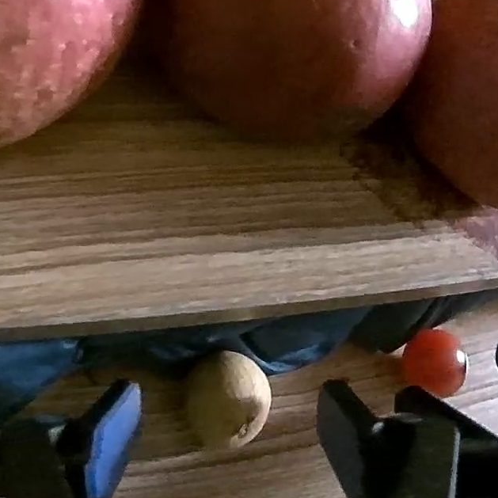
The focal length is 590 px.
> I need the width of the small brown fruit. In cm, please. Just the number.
2.8
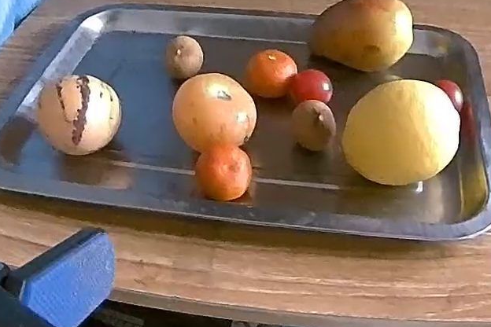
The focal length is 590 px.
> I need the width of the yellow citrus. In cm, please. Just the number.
6.4
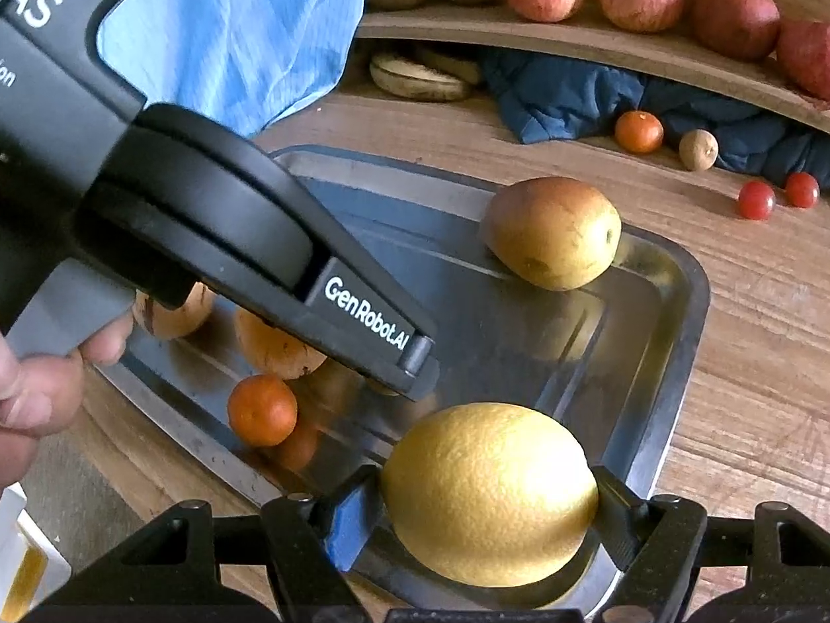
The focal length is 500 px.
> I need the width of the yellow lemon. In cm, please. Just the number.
5.1
